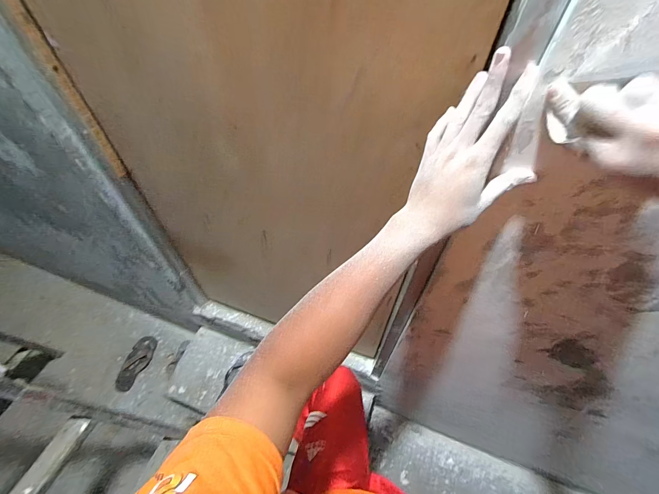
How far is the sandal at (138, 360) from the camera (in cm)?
152.6
